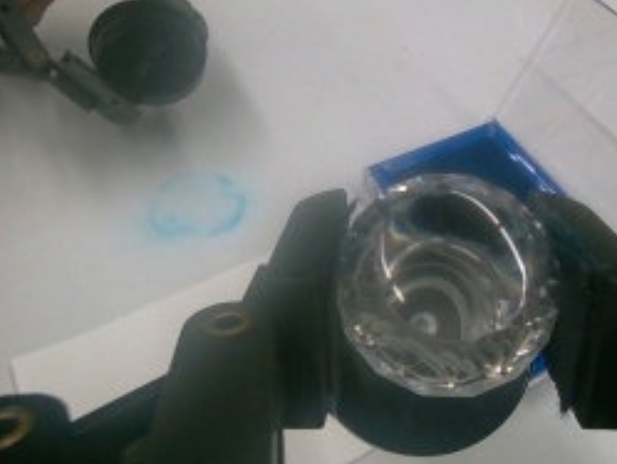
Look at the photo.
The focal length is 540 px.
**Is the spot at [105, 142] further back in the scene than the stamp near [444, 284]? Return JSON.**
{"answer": true}

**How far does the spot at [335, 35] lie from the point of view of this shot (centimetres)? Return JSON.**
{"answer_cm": 37.9}

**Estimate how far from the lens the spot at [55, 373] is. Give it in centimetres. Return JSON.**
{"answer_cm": 24.3}

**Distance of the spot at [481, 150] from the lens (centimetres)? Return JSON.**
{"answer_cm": 28.8}

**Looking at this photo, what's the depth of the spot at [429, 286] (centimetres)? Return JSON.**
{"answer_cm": 8.7}

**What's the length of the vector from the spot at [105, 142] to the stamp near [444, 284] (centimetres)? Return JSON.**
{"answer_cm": 27.9}

